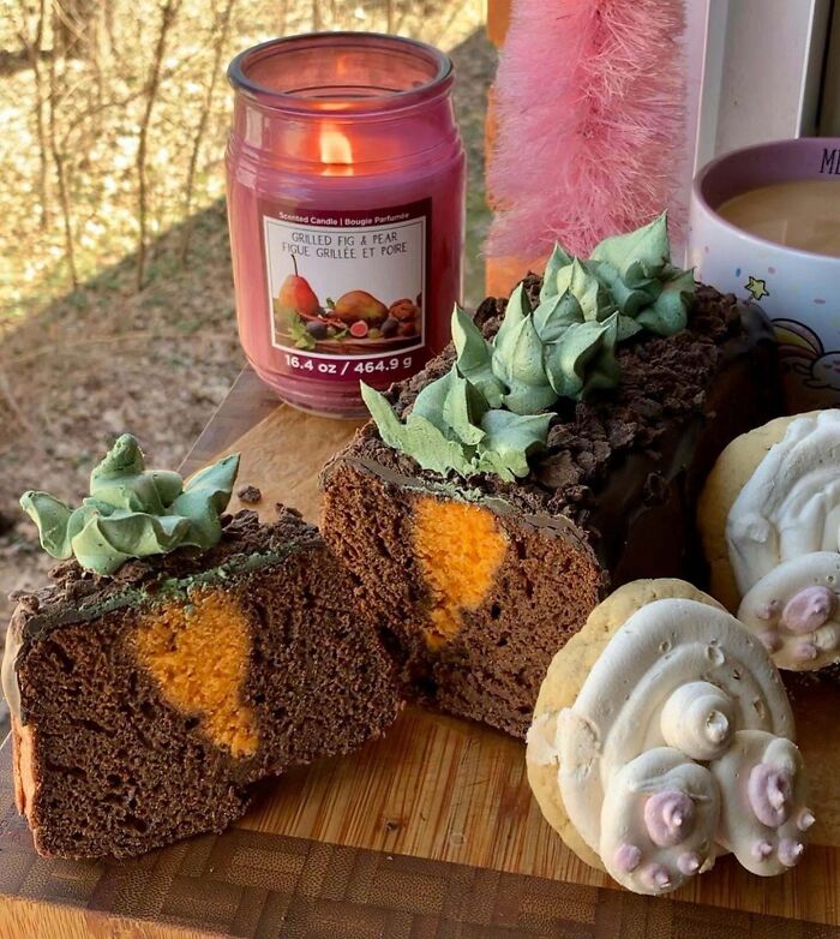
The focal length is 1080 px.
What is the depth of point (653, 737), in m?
0.281
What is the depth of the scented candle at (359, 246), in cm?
43.9
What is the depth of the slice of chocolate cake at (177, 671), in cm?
32.1
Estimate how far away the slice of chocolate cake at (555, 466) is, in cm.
33.7
